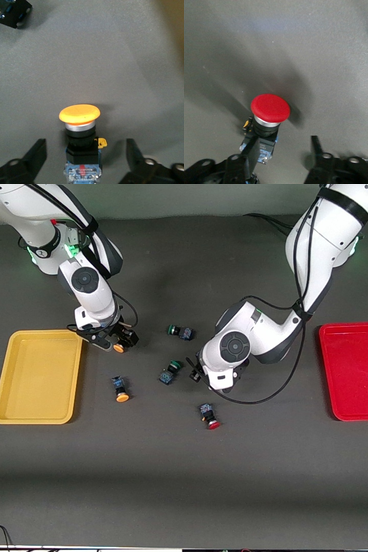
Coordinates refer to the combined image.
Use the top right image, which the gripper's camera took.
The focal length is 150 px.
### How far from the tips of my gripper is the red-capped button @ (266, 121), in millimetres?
Something like 49 millimetres.

